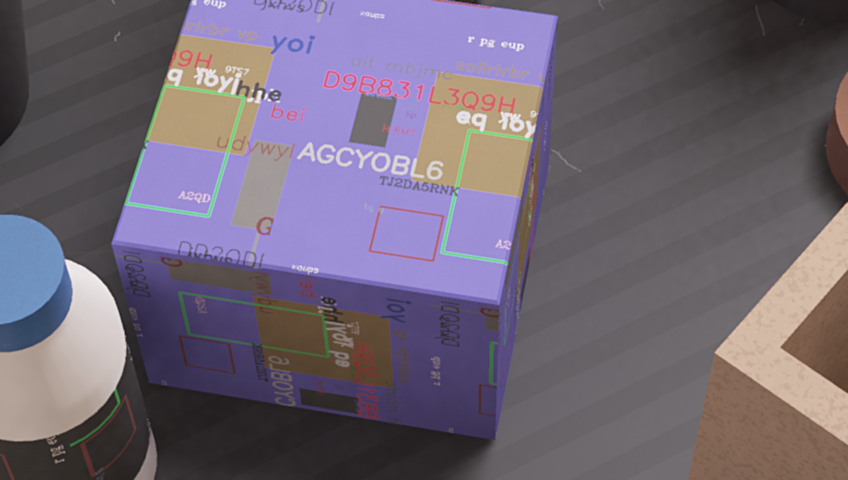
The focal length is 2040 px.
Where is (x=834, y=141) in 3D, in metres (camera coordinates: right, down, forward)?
(0.121, -0.029, 0.598)

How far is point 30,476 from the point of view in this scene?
51.1cm

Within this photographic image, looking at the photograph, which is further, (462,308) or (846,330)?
(462,308)

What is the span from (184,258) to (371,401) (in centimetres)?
7.5

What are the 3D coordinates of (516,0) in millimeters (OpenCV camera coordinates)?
(29, -76, 643)

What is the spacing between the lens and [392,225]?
1.673ft

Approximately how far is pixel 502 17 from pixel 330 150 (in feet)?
0.204

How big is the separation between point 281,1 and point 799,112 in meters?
0.169

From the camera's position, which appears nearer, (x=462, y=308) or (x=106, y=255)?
(x=462, y=308)

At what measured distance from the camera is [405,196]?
515 mm

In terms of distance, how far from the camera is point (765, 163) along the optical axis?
1.995 ft

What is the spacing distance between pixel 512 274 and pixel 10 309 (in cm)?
13.3

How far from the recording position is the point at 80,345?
1.592 feet

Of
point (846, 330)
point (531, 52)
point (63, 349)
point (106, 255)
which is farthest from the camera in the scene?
point (106, 255)

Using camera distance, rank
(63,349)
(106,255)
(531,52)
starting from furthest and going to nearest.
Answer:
(106,255), (531,52), (63,349)

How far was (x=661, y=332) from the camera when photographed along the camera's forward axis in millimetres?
577

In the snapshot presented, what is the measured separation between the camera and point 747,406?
385 mm

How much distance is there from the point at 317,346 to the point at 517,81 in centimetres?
8.7

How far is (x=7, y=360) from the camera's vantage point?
1.565 ft

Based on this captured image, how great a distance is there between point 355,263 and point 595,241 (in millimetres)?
112

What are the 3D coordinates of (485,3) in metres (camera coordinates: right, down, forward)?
(0.019, -0.075, 0.643)

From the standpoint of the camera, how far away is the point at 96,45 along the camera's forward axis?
63.6 centimetres
